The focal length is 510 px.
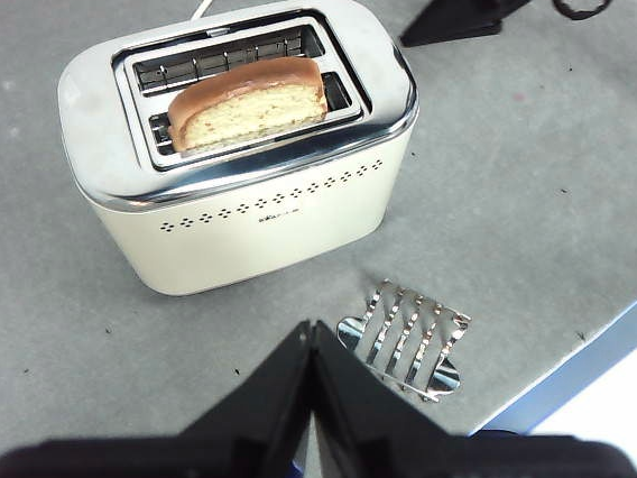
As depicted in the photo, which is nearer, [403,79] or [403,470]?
[403,470]

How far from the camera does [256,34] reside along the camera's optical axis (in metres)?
0.389

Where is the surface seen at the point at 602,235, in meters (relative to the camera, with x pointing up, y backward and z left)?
(0.004, -0.532, -0.293)

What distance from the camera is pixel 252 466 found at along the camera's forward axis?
0.215 feet

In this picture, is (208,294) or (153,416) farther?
(208,294)

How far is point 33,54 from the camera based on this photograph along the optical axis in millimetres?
602

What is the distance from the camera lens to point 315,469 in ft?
1.376

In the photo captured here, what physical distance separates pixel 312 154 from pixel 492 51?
0.420m

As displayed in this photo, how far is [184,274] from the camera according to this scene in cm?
41.6

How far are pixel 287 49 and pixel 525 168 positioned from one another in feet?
1.002

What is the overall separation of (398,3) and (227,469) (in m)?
0.718

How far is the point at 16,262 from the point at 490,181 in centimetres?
48.7

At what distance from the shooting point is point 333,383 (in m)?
0.095

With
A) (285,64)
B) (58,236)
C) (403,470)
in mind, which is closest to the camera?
(403,470)

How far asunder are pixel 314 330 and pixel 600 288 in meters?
0.471

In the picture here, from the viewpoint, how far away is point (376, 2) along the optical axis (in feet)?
2.221

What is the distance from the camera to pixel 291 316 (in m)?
0.475

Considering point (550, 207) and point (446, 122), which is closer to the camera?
point (550, 207)

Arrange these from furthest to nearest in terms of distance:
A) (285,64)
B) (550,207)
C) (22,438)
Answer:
(550,207) → (22,438) → (285,64)

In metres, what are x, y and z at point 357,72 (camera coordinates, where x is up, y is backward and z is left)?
(0.122, -0.373, -0.028)

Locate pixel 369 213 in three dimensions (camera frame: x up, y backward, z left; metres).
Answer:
(0.022, -0.451, -0.045)

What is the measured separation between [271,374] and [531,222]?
494 millimetres

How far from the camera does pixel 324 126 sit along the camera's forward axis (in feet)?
1.152
